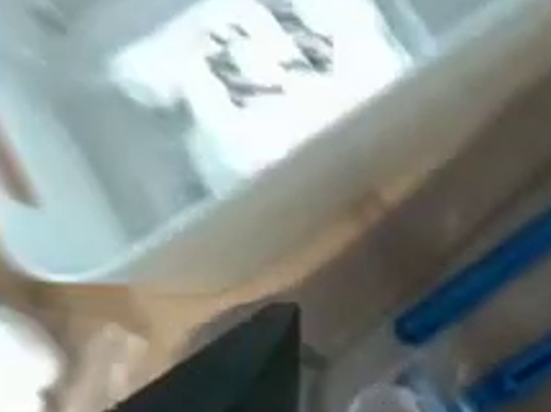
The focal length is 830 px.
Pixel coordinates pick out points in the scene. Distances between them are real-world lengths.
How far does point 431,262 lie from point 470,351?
32 millimetres

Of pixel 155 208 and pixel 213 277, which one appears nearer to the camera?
pixel 213 277

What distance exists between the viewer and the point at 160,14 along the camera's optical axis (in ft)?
1.064

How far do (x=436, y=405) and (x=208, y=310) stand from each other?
0.086 m

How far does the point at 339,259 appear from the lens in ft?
0.924

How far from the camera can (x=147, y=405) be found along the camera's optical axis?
0.079 metres

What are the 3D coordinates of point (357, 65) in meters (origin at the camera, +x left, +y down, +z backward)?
(-0.027, -0.046, -0.272)

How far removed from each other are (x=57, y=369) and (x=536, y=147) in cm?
17.6

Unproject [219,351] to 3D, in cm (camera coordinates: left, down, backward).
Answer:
(0.6, 1.6, -9.2)

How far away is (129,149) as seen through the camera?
314 millimetres

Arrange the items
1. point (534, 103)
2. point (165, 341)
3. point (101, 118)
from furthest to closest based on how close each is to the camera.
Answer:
point (101, 118)
point (165, 341)
point (534, 103)

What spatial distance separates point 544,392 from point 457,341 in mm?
31

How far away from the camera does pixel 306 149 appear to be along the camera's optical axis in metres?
0.214

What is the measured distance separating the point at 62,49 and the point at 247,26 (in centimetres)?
8.3

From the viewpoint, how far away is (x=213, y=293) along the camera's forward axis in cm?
29.2

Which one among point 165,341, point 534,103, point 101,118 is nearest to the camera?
point 534,103

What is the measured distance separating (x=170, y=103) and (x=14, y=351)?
0.319 ft

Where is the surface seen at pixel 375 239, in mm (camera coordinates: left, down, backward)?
(-34, 11, -279)

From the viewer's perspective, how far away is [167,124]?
0.313m

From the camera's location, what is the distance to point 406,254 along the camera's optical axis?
0.898ft

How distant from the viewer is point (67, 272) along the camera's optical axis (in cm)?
22.5

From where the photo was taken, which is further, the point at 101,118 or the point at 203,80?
the point at 101,118
